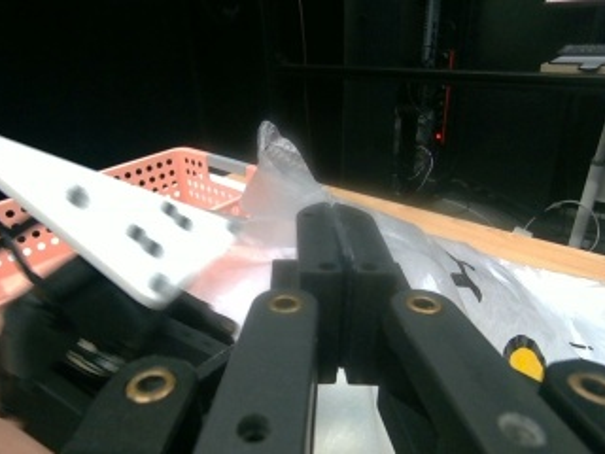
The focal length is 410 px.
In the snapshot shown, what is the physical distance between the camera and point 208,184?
53.5cm

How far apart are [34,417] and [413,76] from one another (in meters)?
1.132

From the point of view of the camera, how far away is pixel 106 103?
1.199m

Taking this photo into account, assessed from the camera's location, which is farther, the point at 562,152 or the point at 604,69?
the point at 562,152

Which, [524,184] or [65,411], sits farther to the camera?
[524,184]

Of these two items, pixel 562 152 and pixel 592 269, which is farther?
pixel 562 152

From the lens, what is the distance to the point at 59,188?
11.5 cm

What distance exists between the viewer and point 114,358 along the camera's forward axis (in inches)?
5.76

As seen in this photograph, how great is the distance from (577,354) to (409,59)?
187.7cm

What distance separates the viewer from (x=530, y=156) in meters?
1.705

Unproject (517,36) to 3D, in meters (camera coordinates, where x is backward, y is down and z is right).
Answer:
(-1.745, -0.809, 0.911)

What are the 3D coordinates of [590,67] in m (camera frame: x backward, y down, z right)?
(-0.986, -0.384, 0.692)

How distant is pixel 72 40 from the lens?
107.9 cm

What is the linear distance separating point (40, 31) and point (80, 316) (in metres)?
1.180

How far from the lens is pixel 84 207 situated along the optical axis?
11.8 cm

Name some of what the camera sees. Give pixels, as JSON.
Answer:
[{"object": "bag", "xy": [276, 178]}]

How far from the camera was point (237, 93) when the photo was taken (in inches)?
59.00

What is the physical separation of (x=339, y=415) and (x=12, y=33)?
3.834 feet
